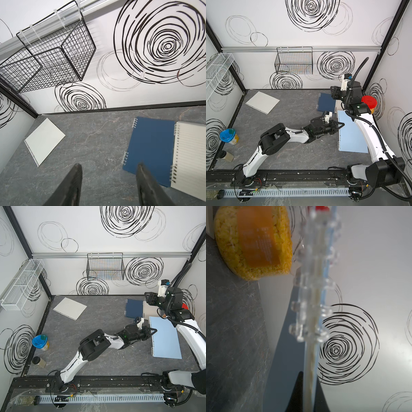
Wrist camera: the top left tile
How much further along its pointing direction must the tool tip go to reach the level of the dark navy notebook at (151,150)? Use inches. Approximately 9.4 in.
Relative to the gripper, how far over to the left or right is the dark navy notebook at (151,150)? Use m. Right: 0.150 m.
